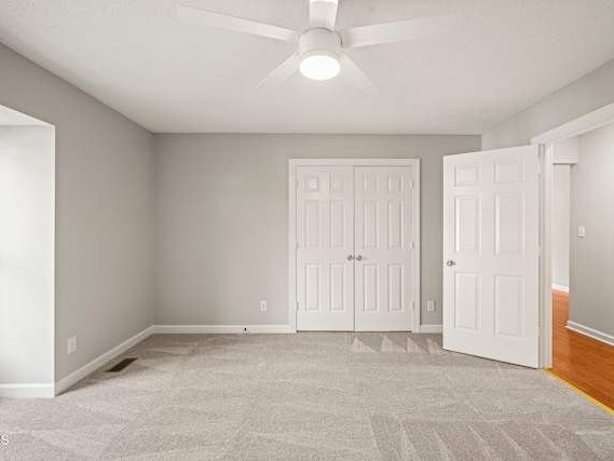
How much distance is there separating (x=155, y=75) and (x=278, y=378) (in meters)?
2.60

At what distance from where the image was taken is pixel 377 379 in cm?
297

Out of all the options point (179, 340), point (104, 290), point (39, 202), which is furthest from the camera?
point (179, 340)

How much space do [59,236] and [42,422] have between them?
51.0 inches

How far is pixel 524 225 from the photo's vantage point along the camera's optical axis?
3222mm

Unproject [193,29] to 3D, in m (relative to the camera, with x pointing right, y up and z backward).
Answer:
(-0.66, 1.18, -2.11)

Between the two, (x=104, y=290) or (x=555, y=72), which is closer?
(x=555, y=72)

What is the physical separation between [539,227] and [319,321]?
8.31 ft

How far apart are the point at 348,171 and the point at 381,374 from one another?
91.2 inches

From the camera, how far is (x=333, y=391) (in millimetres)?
2764

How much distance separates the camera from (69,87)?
2918 mm

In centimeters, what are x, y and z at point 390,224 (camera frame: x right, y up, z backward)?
(101, 8, -428)

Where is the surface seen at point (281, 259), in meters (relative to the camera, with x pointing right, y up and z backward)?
(-0.31, -0.35, -4.34)

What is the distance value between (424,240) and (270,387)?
2.51 meters

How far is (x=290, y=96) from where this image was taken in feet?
10.3

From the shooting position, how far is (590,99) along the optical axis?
101 inches

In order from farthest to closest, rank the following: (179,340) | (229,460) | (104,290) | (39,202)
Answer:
(179,340) → (104,290) → (39,202) → (229,460)

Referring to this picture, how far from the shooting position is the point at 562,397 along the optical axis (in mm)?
2603

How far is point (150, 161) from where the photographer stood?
4337 mm

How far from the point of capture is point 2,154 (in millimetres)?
2738

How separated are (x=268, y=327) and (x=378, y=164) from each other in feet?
7.81

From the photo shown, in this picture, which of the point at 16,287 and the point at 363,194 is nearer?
the point at 16,287

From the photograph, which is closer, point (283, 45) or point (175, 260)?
point (283, 45)
